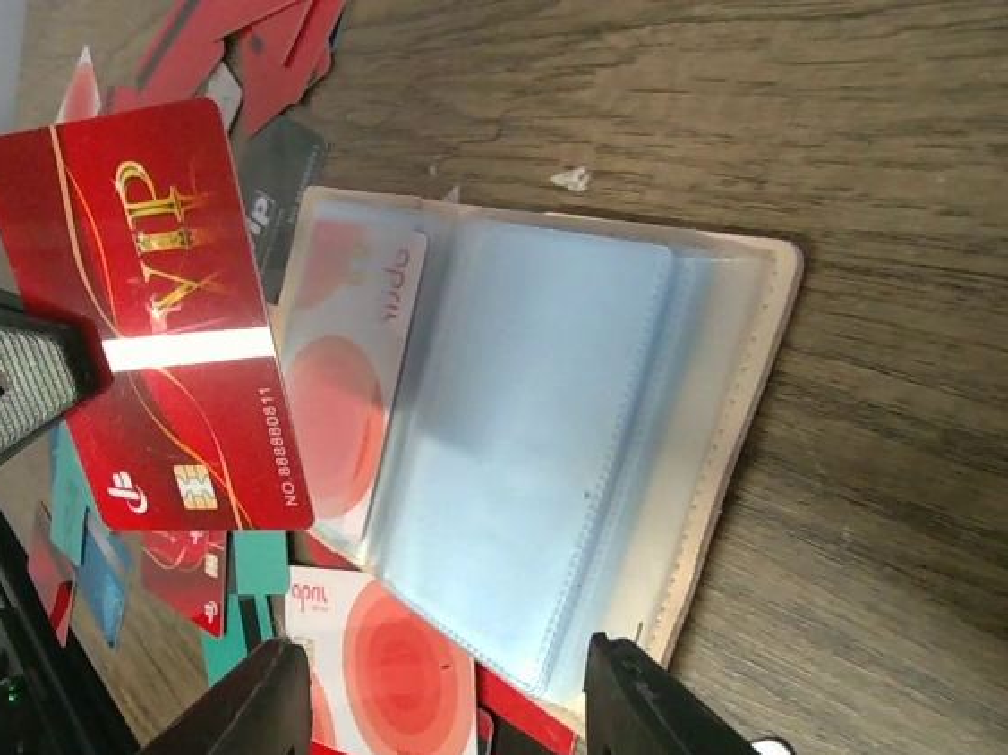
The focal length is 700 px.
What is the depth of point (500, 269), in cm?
15.9
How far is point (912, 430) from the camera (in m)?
0.110
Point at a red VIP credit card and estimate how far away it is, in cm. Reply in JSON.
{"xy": [119, 210], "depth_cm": 13.0}
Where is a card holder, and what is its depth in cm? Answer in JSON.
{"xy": [588, 356], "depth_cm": 14.2}
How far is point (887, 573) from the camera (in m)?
0.112
